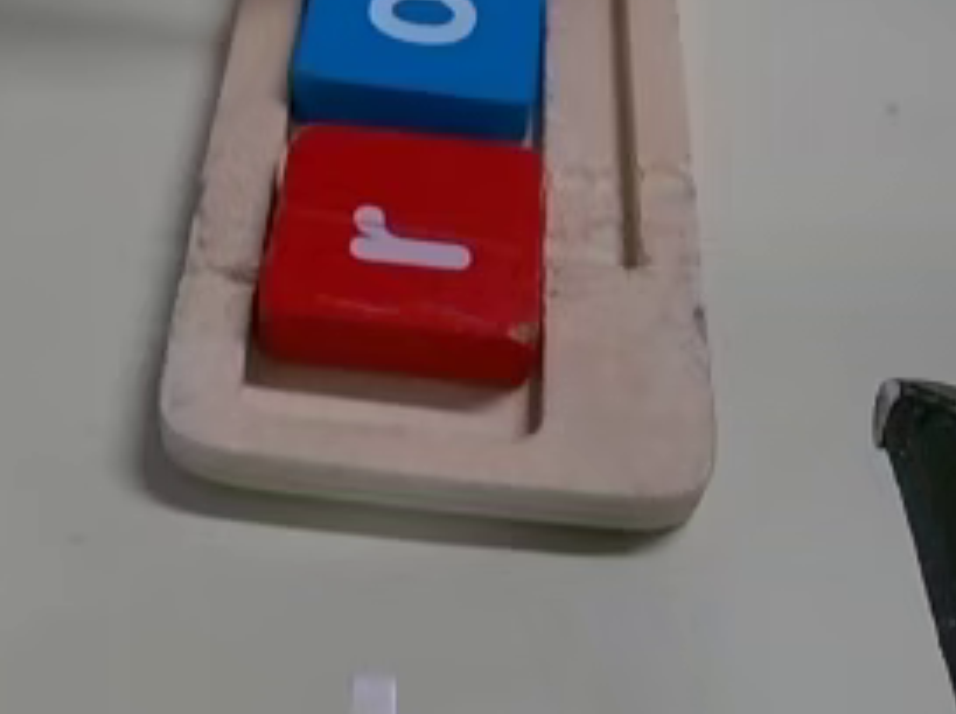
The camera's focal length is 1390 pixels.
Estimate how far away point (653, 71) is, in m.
0.197
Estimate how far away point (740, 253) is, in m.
0.181
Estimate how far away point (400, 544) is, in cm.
15.5
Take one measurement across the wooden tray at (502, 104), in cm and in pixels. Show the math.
Actual size ~ 6.5 cm
Edge pixels: (222, 78), (686, 122)
Size in the image = sqrt((686 - 222)**2 + (122 - 78)**2) = 466 px
